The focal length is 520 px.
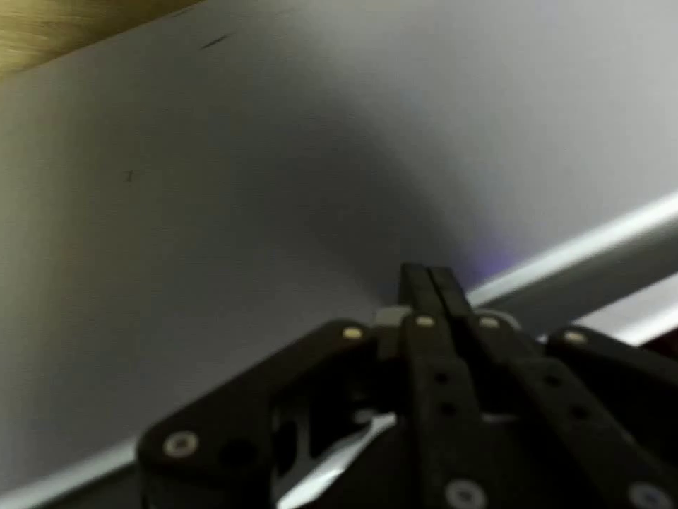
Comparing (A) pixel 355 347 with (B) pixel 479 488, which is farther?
(A) pixel 355 347

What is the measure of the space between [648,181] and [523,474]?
144 millimetres

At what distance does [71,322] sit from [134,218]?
49mm

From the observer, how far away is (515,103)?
219 millimetres

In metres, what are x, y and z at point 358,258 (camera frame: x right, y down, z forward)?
(0.007, 0.001, 0.189)

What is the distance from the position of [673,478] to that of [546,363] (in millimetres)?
32

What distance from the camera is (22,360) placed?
0.606 ft

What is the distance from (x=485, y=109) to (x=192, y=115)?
0.442 ft

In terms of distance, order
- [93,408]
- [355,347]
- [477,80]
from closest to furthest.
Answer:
[355,347] → [93,408] → [477,80]

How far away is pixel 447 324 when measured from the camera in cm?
13.4

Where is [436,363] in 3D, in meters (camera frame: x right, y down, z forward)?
(0.021, 0.023, 0.110)

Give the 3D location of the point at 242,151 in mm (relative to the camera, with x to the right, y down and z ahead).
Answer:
(-43, -45, 228)

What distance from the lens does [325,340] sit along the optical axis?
122mm

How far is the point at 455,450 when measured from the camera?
0.277ft

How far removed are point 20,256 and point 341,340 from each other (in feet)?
0.54

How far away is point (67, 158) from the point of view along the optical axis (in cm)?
24.4

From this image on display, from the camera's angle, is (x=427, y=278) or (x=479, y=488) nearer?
(x=479, y=488)

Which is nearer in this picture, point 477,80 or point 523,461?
point 523,461

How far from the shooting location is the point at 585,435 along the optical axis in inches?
3.53

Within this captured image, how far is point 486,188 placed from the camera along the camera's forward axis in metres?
0.20

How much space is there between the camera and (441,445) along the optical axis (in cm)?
8.5

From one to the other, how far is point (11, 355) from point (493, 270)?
176 millimetres

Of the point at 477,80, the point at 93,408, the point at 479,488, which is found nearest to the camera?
the point at 479,488
